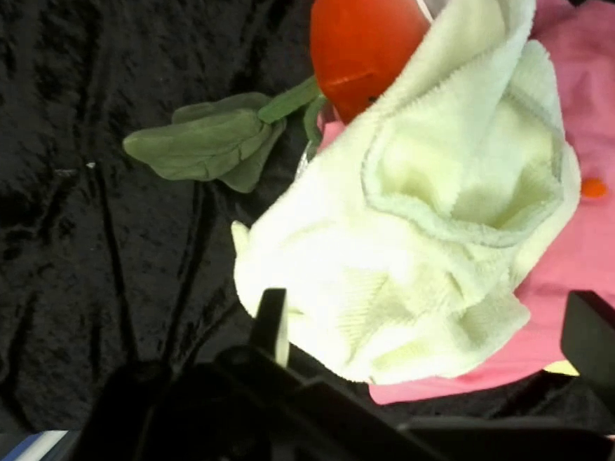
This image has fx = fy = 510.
depth reading for pixel column 125, row 362: 18.4 inches
measured depth of the pale yellow-green cloth located at column 370, row 290: 9.1 inches
range offset pixel column 200, row 68 behind pixel column 521, row 154: 4.4 inches
depth to pixel column 604, row 40: 9.3 inches
pixel column 106, row 184 camera distance: 15.0 inches
pixel column 139, row 5 camera range: 12.3 inches
depth to pixel column 76, row 87: 13.8 inches
the pale yellow-green cloth located at column 370, row 290 / pixel column 200, row 68 distance: 7.2 inches
